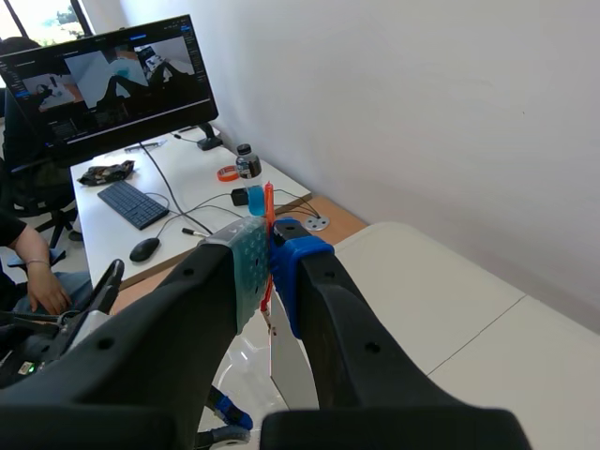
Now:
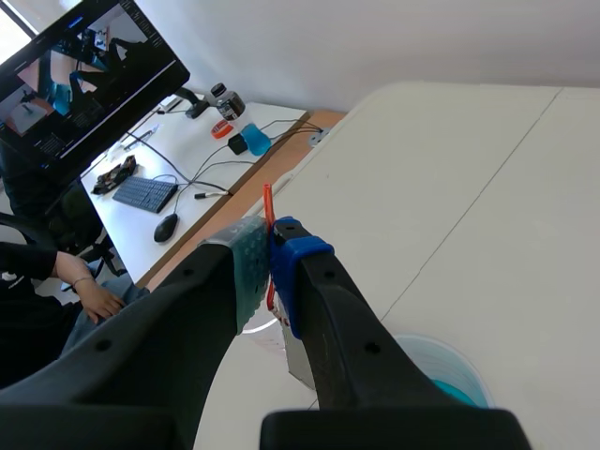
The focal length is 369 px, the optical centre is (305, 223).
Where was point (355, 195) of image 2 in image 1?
hidden
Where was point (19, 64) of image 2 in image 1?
[70, 51]
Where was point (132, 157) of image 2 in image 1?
[132, 162]
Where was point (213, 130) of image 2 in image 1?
[219, 172]
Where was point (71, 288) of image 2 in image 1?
[22, 266]
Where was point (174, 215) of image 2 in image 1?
[157, 239]
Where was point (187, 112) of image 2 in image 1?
[198, 142]
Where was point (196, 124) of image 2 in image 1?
[204, 157]
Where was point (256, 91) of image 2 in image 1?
[271, 152]
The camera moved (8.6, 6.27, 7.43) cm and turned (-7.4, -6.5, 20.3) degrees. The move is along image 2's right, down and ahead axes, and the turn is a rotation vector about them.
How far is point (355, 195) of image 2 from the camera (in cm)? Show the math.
In image 1: hidden, so can't triangulate
Estimated depth ~ 45.6 cm
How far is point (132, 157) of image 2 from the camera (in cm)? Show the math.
In image 1: (132, 162)
Lens distortion: small
With the camera's turn undone = (132, 162) rotated by (7.4, 6.5, -20.3) degrees = (159, 173)
Parallax in x = 159 - 132 = 27 px
Pixels from centre = 159 - 305 = -146 px
Depth = (focal length * move right - pixels from centre * move ahead) / parallax = (369 * 8.6 - (-146) * 7.43) / 27 = (3173.4 - (-1084.78)) / 27 = 4258.18 / 27 = 157.7 cm
